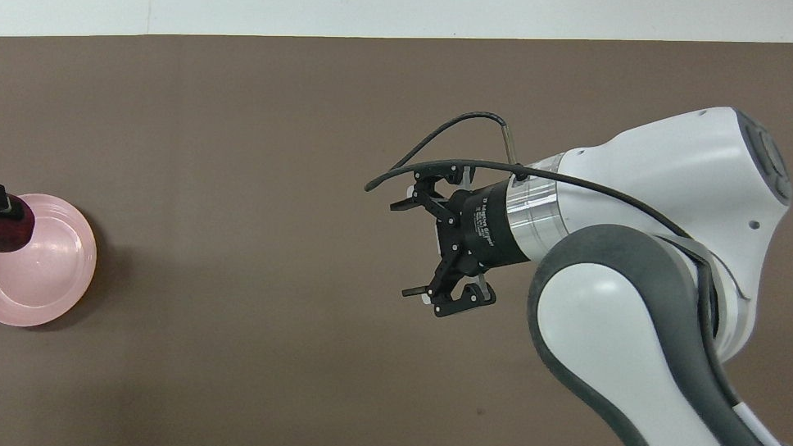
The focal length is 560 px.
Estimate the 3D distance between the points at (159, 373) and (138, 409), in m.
0.059
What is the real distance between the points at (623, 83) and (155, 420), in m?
0.912
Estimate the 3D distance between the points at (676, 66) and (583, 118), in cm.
17.9
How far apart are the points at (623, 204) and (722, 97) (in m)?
0.701
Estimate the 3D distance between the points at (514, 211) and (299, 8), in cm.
66.4
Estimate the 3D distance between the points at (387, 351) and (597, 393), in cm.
55.8
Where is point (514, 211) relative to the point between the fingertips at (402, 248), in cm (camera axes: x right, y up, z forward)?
8.5, 2.9, -15.9
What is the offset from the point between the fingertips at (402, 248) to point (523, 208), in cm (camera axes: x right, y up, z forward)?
9.1, 3.0, -16.6
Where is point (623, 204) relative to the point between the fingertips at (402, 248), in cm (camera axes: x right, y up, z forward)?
14.6, 2.8, -22.2
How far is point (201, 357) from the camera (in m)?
0.857
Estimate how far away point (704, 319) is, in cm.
31.5
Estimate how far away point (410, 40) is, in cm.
93.5
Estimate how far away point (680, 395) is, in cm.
29.2
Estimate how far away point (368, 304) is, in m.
0.868
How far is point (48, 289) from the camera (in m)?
0.857
